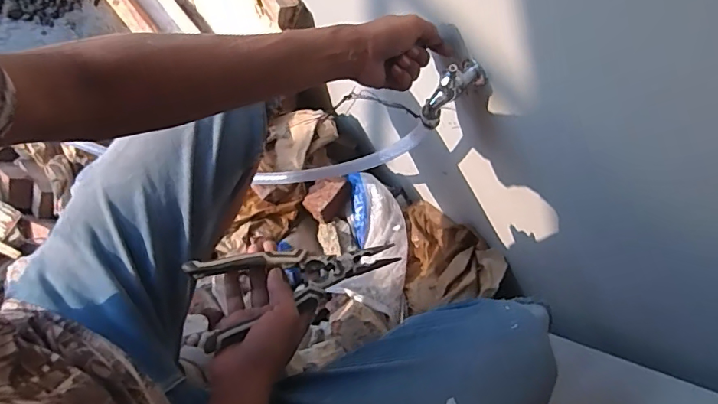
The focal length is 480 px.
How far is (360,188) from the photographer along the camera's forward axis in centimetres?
96.0

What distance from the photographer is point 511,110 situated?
21.75 inches

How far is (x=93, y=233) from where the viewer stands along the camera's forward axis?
49.6 centimetres

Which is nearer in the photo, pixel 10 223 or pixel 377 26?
pixel 377 26

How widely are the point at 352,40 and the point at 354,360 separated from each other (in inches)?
12.13

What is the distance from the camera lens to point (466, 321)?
1.398 ft

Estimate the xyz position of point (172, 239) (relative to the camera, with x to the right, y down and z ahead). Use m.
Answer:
(-0.199, 0.040, 0.517)

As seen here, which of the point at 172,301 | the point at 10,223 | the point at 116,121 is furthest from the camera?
the point at 10,223

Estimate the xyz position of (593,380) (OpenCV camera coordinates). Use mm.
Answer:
(300, 228, 618)

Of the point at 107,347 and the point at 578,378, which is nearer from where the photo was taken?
the point at 107,347

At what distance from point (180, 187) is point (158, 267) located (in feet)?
0.290

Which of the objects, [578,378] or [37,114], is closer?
[37,114]

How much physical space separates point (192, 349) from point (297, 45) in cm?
49.1

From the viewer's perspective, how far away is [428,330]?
43.2 centimetres

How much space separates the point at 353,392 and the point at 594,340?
0.414m

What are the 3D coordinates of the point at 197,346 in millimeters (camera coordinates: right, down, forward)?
(-244, 219, 731)

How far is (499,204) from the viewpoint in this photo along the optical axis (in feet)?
2.370

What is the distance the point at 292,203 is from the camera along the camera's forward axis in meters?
0.943

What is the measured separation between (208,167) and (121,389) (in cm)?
23.8

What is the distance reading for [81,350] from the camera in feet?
1.413

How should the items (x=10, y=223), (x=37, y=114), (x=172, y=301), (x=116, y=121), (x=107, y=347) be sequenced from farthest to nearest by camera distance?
(x=10, y=223)
(x=172, y=301)
(x=107, y=347)
(x=116, y=121)
(x=37, y=114)

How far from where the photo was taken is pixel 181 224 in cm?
52.2

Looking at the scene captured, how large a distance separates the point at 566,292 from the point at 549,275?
0.117 ft
